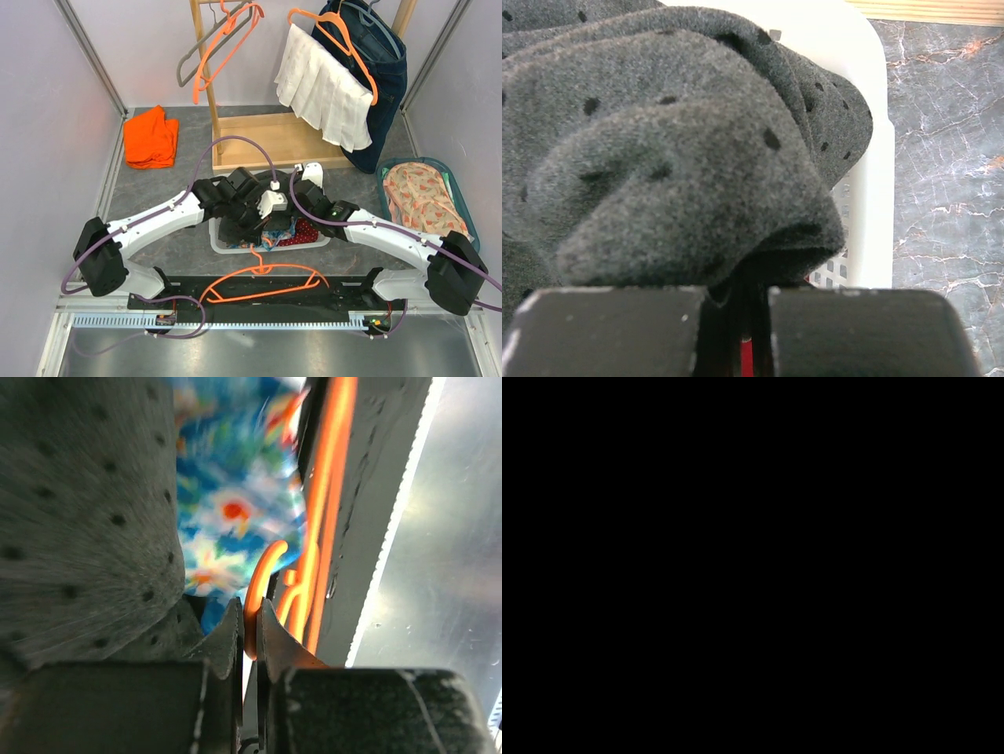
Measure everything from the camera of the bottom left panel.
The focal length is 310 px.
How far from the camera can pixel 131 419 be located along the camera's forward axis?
110 mm

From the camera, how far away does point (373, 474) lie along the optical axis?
30.4 centimetres

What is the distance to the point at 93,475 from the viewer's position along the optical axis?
0.099 metres

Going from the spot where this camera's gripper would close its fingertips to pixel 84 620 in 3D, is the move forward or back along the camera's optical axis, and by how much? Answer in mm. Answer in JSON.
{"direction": "back", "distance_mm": 54}

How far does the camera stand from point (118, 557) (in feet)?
0.322

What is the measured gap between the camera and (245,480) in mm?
130

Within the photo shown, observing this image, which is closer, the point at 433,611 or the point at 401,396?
the point at 401,396

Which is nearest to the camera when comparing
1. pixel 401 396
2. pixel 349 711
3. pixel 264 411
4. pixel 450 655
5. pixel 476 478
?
pixel 349 711

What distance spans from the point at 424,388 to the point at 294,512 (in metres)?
0.273

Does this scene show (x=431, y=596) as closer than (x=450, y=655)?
Yes

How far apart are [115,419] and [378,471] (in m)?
0.267

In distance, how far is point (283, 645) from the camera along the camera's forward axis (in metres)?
0.088

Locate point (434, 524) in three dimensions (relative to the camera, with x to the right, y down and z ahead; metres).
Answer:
(0.209, -0.048, 0.356)

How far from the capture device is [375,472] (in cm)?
30.5

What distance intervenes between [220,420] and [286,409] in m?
0.028

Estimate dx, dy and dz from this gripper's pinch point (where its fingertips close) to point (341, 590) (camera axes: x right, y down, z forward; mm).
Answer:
(92, 6, 175)

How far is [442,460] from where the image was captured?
336mm

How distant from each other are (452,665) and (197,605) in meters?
0.439

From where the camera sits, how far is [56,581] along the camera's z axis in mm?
88

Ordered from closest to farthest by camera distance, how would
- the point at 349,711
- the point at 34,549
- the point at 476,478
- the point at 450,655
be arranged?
the point at 349,711, the point at 34,549, the point at 476,478, the point at 450,655

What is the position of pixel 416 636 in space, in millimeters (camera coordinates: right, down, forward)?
(208, 90, 393)

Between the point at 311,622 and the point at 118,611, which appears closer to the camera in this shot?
the point at 118,611

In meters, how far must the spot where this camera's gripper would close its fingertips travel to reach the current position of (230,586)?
0.014

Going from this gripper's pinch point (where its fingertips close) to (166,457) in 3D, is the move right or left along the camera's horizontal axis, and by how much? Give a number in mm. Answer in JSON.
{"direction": "left", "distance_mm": 34}

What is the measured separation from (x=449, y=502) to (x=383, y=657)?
0.660 ft

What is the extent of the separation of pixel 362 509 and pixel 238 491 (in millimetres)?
209

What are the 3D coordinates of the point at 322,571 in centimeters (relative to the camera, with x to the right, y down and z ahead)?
(6.7, 0.5, 30.9)
